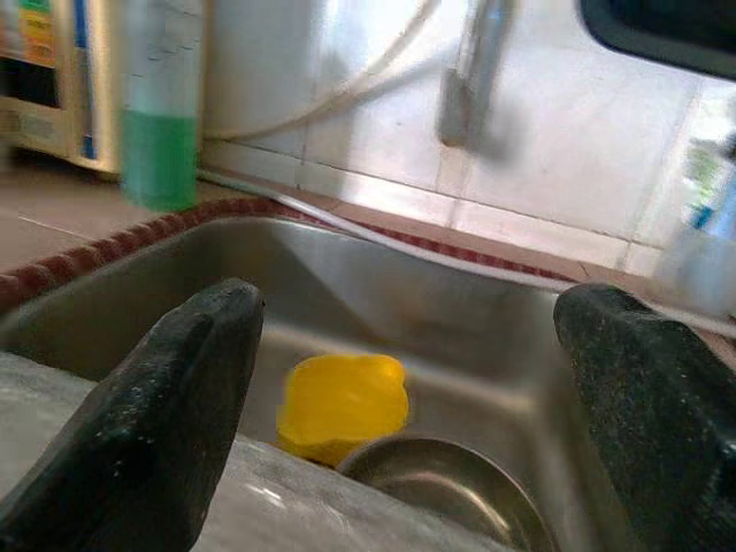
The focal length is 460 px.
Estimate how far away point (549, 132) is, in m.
0.473
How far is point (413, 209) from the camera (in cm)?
52.8
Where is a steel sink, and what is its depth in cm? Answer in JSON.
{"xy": [459, 311], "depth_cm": 46.3}
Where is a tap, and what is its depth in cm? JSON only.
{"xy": [468, 81], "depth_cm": 44.9}
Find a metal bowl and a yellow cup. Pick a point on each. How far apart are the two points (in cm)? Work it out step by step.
Metal bowl: pixel (438, 489), depth ≈ 35.2 cm
Yellow cup: pixel (342, 403), depth ≈ 38.3 cm
Difference in the image plane ≈ 9.5 cm
Depth difference = 38.3 - 35.2 = 3.1 cm
Total distance = sqrt(difference in the image plane^2 + depth difference^2) = sqrt(9.5^2 + 3.1^2) = 10.0 cm
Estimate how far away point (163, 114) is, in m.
0.365
